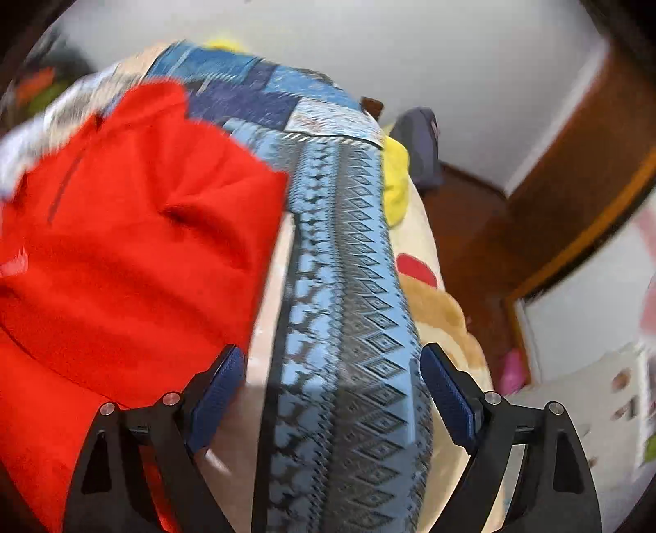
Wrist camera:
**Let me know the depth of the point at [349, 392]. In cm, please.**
11.6cm.

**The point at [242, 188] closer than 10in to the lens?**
Yes.

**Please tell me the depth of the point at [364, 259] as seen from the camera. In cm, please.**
18.8cm.

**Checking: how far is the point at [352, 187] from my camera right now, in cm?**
23.8cm.

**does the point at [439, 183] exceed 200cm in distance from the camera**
No.

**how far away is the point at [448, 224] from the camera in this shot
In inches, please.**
48.0in.

